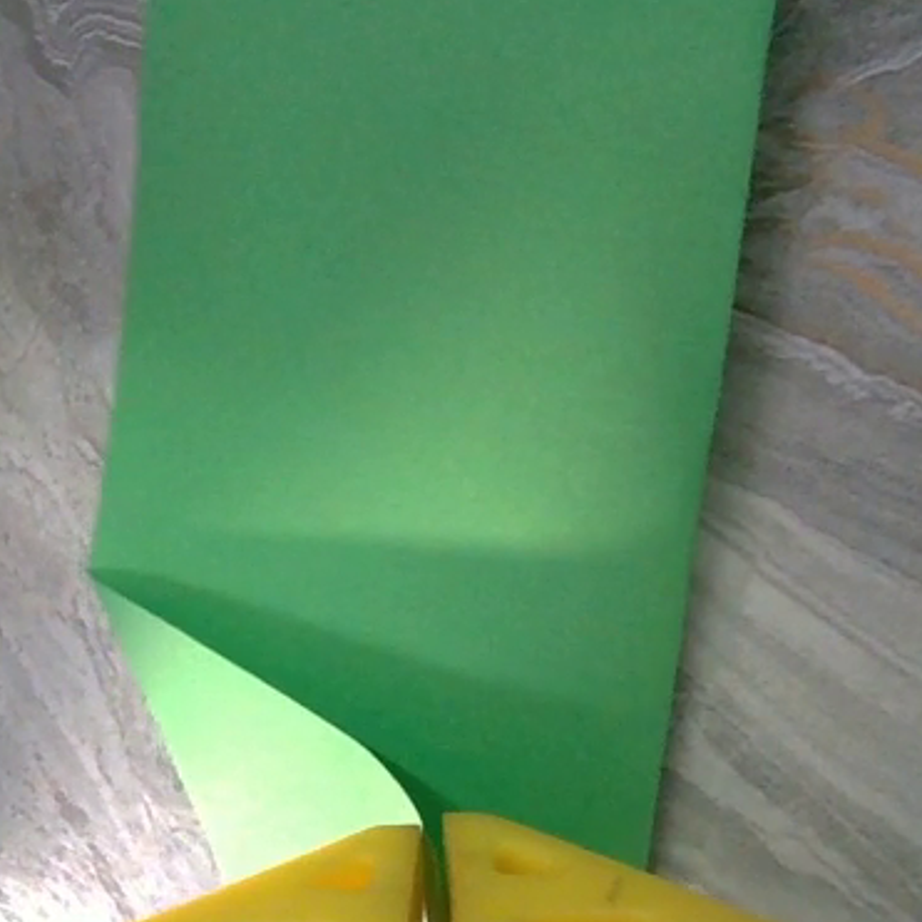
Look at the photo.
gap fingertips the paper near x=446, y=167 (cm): 8
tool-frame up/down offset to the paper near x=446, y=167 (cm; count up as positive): 6
